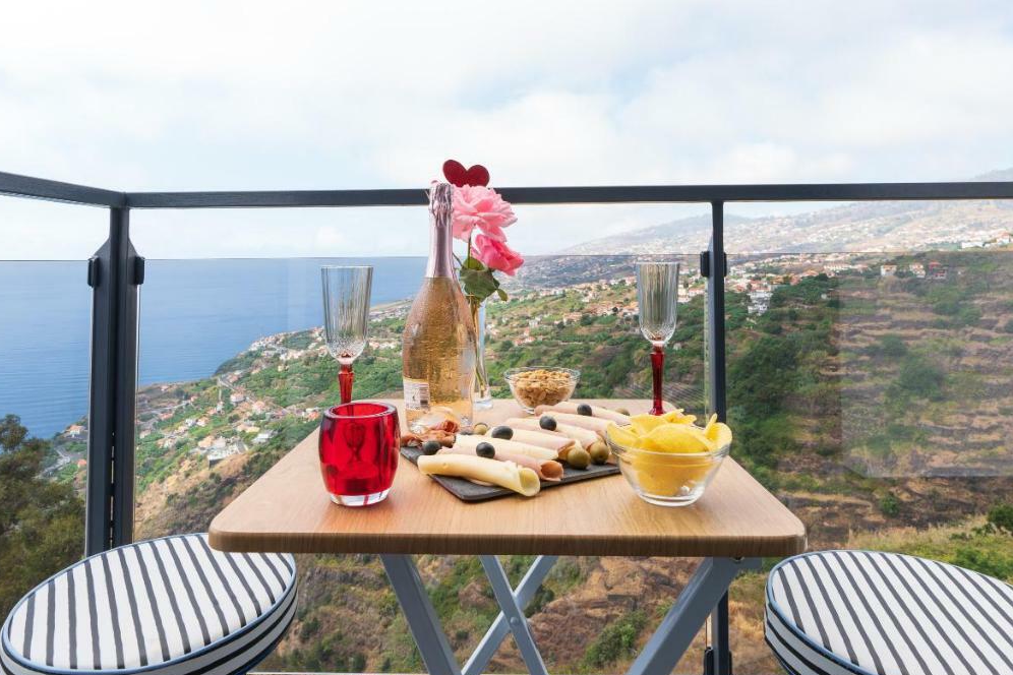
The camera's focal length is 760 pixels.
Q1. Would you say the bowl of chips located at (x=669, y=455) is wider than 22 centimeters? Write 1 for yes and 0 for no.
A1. 0

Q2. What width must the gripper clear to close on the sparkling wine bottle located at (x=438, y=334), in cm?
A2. About 9 centimeters.

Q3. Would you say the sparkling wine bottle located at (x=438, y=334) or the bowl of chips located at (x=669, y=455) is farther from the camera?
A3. The sparkling wine bottle is further away.

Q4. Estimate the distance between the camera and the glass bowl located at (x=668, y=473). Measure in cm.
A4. Around 70 centimeters.

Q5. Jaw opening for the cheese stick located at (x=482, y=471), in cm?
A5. Roughly 2 centimeters.

